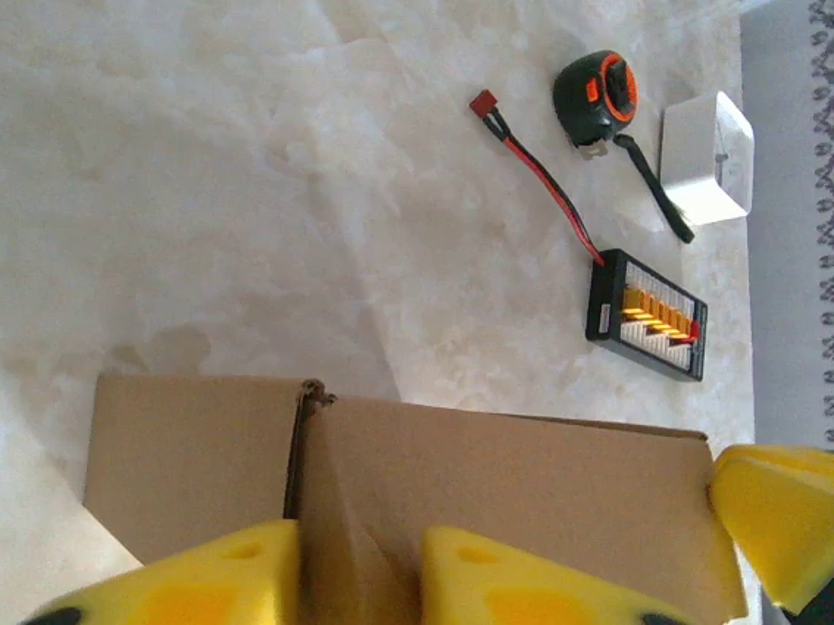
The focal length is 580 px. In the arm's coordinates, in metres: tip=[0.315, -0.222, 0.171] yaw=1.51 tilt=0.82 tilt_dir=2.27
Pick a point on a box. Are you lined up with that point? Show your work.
Box: pixel (525, 484)
Spot straight below the gripper: (358, 552)
Gap right in the picture ≈ 0.042 m
Gap up in the picture ≈ 0.008 m
Picture right, in the arm's axes = (cos(yaw), sin(yaw)) = (cos(1.51), sin(1.51)) = (0.061, 0.998)
Picture up, in the arm's axes = (-sin(yaw), cos(yaw)) = (-0.998, 0.061)
Move = gap right × picture right + gap up × picture up = 0.042 × (0.061, 0.998) + 0.008 × (-0.998, 0.061) = (-0.005, 0.042) m
New position = tip + move = (0.315, -0.222) + (-0.005, 0.042) = (0.310, -0.180) m
Length of the move = √((-0.005)² + 0.042²) = 0.042 m
Lined up (within 0.02 m)? 0.042 ≥ 0.02, so no
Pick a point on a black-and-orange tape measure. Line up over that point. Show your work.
Black-and-orange tape measure: pixel (594, 97)
Spot straight below the gripper: (358, 552)
Gap right in the picture ≈ 0.282 m
Gap up in the picture ≈ 0.214 m
Picture right, in the arm's axes = (cos(yaw), sin(yaw)) = (cos(1.51), sin(1.51)) = (0.061, 0.998)
Picture up, in the arm's axes = (-sin(yaw), cos(yaw)) = (-0.998, 0.061)
Move = gap right × picture right + gap up × picture up = 0.282 × (0.061, 0.998) + 0.214 × (-0.998, 0.061) = (-0.196, 0.294) m
New position = tip + move = (0.315, -0.222) + (-0.196, 0.294) = (0.119, 0.072) m
Length of the move = √((-0.196)² + 0.294²) = 0.353 m
Lined up already (within 0.02 m)? 0.353 ≥ 0.02, so no
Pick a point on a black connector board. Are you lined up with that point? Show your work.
Black connector board: pixel (647, 315)
Spot straight below the gripper: (358, 552)
Gap right in the picture ≈ 0.355 m
Gap up in the picture ≈ 0.078 m
Picture right, in the arm's axes = (cos(yaw), sin(yaw)) = (cos(1.51), sin(1.51)) = (0.061, 0.998)
Picture up, in the arm's axes = (-sin(yaw), cos(yaw)) = (-0.998, 0.061)
Move = gap right × picture right + gap up × picture up = 0.355 × (0.061, 0.998) + 0.078 × (-0.998, 0.061) = (-0.056, 0.359) m
New position = tip + move = (0.315, -0.222) + (-0.056, 0.359) = (0.259, 0.137) m
Length of the move = √((-0.056)² + 0.359²) = 0.363 m
Lined up (within 0.02 m)? 0.363 ≥ 0.02, so no
